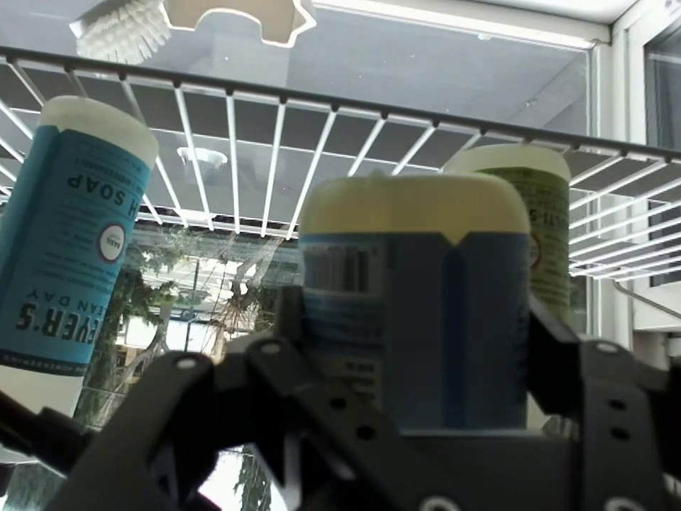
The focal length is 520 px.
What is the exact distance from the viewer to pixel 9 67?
0.241 meters

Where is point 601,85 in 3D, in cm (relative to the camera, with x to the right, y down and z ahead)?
(32.2, -21.1, 67.2)

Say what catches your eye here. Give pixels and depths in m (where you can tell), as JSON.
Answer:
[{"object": "wire shelf", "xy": [230, 88]}, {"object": "green-labelled bottle", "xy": [545, 206], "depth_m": 0.266}]

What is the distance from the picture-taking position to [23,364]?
0.224 m

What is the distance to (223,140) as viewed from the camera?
30.4cm

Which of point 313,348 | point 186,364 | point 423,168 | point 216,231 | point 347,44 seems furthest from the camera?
point 347,44

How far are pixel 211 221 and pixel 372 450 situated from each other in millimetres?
430

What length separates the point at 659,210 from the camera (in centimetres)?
35.8

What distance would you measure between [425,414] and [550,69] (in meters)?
0.701

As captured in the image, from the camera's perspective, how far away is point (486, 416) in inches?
5.00

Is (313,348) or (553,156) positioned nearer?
(313,348)

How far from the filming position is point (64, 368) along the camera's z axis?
0.778ft

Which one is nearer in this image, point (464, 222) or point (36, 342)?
point (464, 222)

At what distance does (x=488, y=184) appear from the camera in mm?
131

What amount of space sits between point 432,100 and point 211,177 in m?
0.453

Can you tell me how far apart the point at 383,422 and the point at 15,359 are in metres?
0.203

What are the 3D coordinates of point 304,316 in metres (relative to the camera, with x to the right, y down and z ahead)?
(-0.010, 0.016, 0.139)

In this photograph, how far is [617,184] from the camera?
0.318 metres
